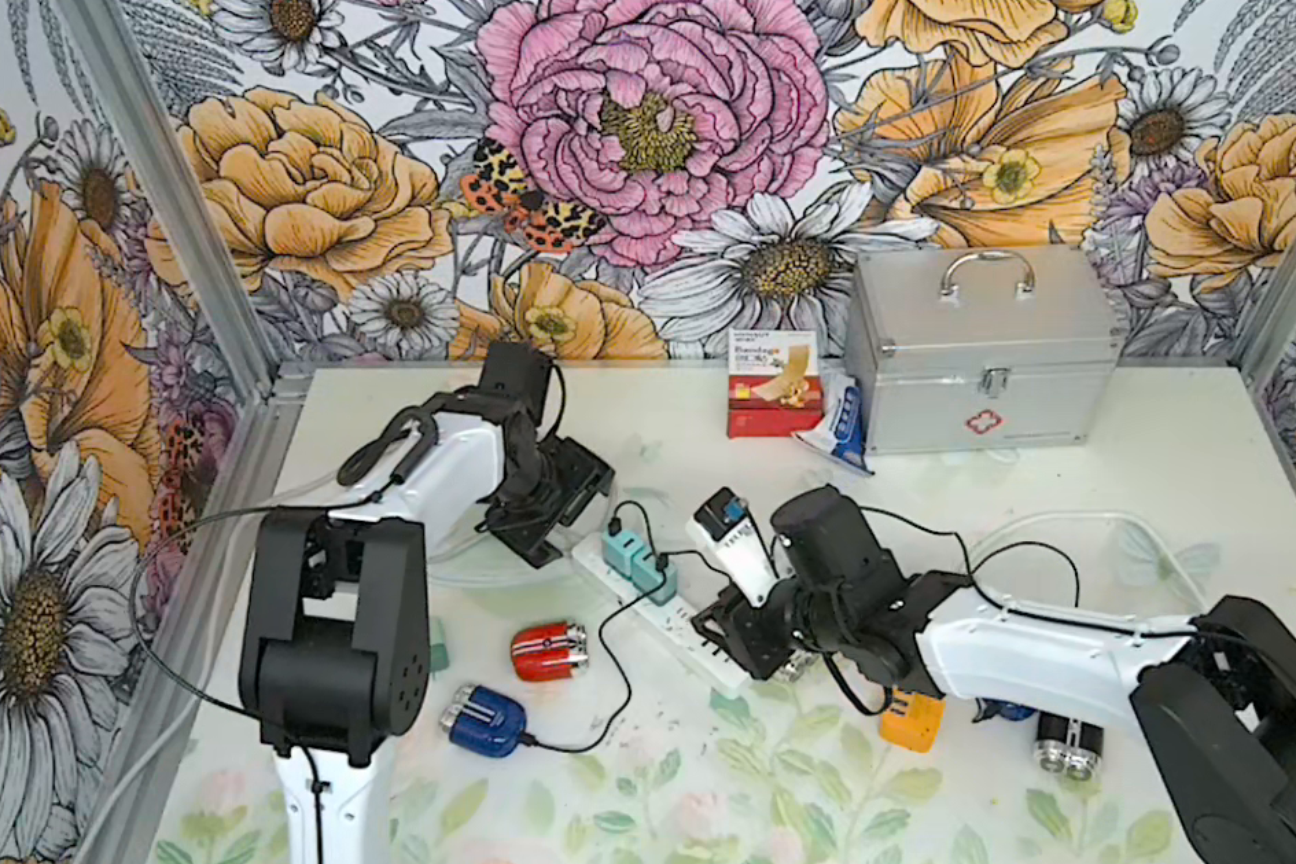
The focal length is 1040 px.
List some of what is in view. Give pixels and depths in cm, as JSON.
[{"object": "blue white tissue pack", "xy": [839, 434], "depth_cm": 112.6}, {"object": "teal USB charger", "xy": [626, 555], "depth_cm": 98.8}, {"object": "red white bandage box", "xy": [774, 383], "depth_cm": 116.9}]
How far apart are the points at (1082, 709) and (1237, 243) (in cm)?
77.2
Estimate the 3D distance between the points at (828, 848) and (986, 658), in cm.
32.3
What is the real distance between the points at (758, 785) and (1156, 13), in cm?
78.2
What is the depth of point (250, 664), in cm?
59.5
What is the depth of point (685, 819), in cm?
89.3
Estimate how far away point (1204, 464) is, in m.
1.157
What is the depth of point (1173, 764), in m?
0.516
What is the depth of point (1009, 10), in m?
0.951
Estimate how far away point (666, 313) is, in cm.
122.3
